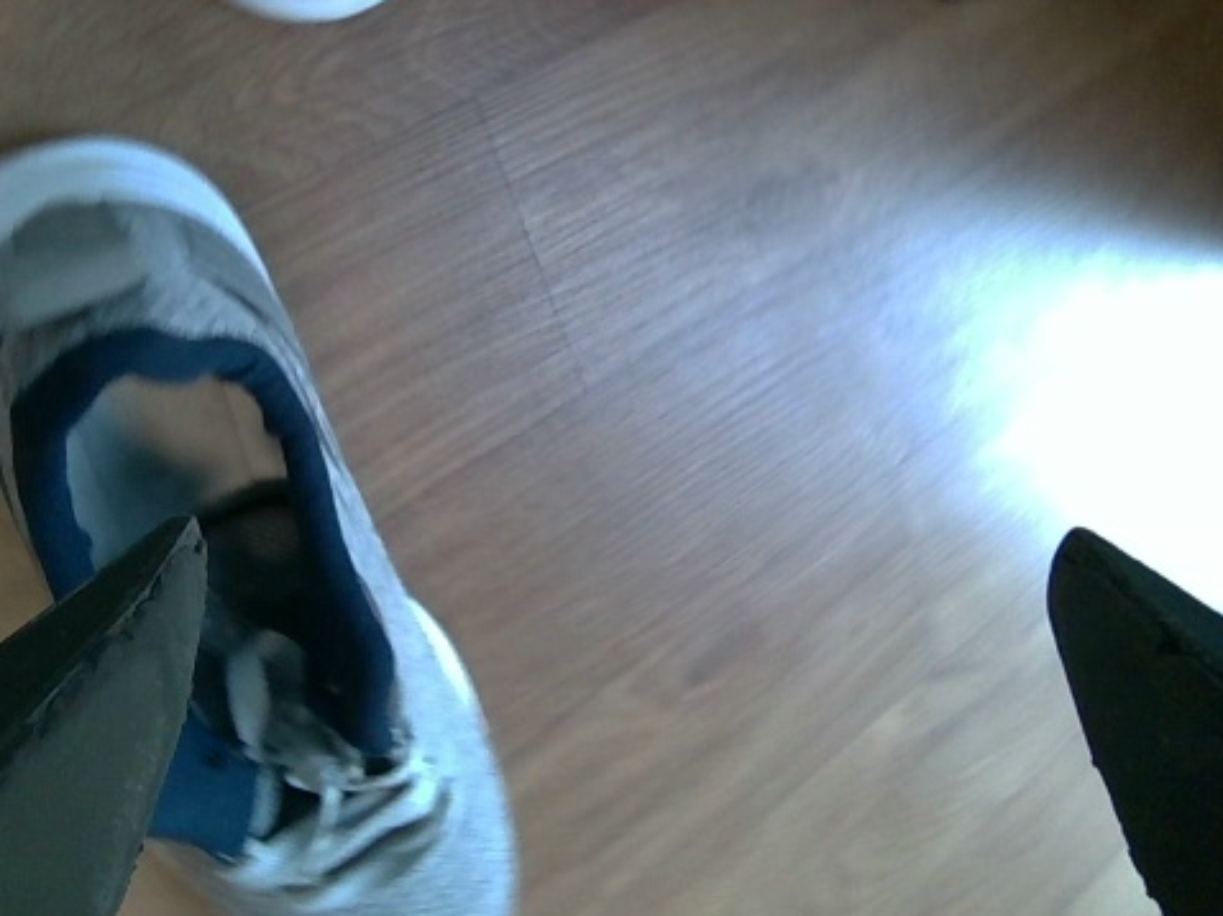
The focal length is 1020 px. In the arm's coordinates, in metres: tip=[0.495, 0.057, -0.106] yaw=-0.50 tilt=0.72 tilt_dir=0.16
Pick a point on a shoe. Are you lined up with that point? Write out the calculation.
Shoe: pixel (121, 372)
Where the gripper would land if it went straight down: (218, 377)
Error right in the picture ≈ -0.018 m
Error up in the picture ≈ 0.002 m
Picture right, in the arm's axes = (cos(yaw), sin(yaw)) = (cos(-0.50), sin(-0.50)) = (0.878, -0.479)
Picture up, in the arm's axes = (-sin(yaw), cos(yaw)) = (0.479, 0.878)
Move = error right × picture right + error up × picture up = -0.018 × (0.878, -0.479) + 0.002 × (0.479, 0.878) = (-0.015, 0.010) m
New position = tip + move = (0.495, 0.057) + (-0.015, 0.010) = (0.480, 0.067) m
Length of the move = √((-0.015)² + 0.010²) = 0.018 m
Lined up (within 0.02 m)? 0.018 < 0.02, so yes
